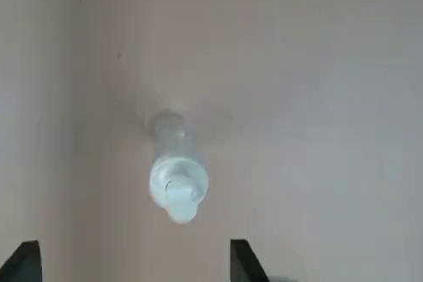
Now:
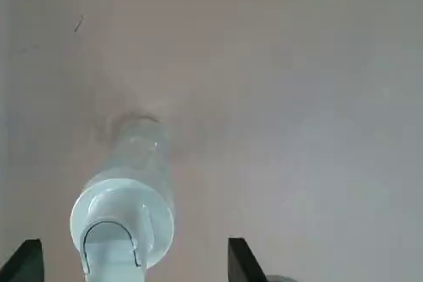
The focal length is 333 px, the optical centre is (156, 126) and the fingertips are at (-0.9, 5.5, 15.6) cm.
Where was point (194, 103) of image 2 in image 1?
[207, 102]
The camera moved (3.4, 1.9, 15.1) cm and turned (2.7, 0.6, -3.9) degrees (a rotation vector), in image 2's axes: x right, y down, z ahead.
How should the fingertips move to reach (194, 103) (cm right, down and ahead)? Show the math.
In image 1: (207, 102)
Lens distortion: small
Corrected for the turn = (207, 102) rotated by (-2.7, -0.6, 3.9) degrees = (204, 121)
Shift in y = 121 − 103 = 18 px
Pixels from centre = 121 − 126 = -5 px
Depth = (focal length × move down − pixels from centre × move ahead) ÷ shift = (333 × 1.9 − (-5) × 15.1) ÷ 18 = (632.7 − (-75.5)) ÷ 18 = 708.2 ÷ 18 = 39.3 cm
Right of the camera = (x − centre x) × depth ÷ focal length = (194 − 156) × 39.3 ÷ 333 = 4.5 cm
Down from the camera = (y − centre y) × depth ÷ focal length = (103 − 126) × 39.3 ÷ 333 = -2.7 cm
Offset = (right, down, depth) − fingertips = (4.5, -2.7, 39.3) − (-0.9, 5.5, 15.6) = (5.4, -8.2, 23.7) cm
Between the fingers? no
